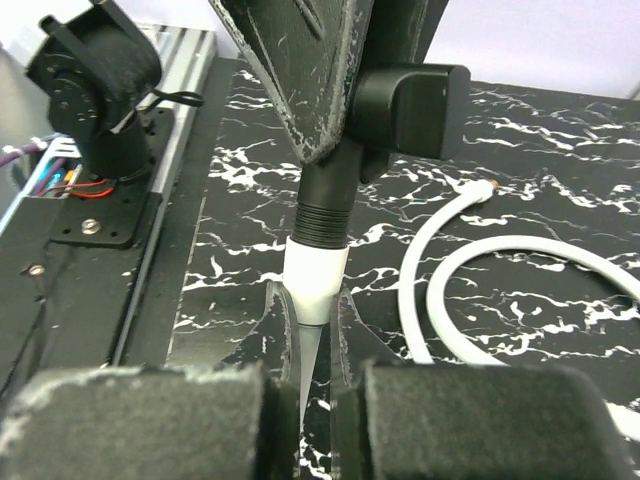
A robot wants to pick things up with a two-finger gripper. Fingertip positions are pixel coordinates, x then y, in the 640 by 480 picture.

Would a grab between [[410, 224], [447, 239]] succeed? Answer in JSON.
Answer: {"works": true}

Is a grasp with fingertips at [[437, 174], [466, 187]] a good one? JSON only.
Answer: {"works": false, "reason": "misses"}

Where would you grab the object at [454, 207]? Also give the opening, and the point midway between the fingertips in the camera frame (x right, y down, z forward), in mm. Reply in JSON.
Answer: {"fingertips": [[405, 232], [438, 248]], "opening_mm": 36, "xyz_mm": [99, -4, 396]}

